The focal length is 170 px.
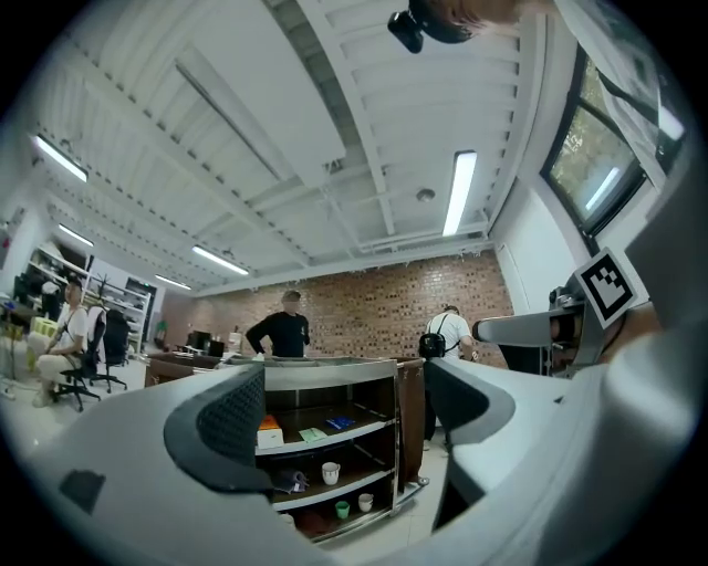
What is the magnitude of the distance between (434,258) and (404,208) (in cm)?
105.2

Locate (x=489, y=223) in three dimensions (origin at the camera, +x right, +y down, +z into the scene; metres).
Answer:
(2.212, -0.902, 2.160)

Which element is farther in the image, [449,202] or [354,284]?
[354,284]

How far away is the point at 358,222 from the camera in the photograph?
8.245 ft

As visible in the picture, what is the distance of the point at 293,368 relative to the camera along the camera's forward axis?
54.3 cm

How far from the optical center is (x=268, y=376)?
488 mm

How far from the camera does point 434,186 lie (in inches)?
72.70

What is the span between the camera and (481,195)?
1.890 metres

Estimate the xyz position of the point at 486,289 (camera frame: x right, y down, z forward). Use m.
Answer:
(2.145, 0.147, 2.243)

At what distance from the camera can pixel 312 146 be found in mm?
1122

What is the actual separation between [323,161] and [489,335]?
1609 mm

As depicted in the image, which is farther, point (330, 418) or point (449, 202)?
point (449, 202)

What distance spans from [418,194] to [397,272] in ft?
4.841

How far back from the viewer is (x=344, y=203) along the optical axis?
6.357 feet

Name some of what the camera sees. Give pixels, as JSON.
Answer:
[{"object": "box", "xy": [270, 432]}]

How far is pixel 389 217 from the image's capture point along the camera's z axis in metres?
2.209

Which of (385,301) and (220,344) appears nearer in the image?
(385,301)

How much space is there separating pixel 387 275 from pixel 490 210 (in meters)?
2.012
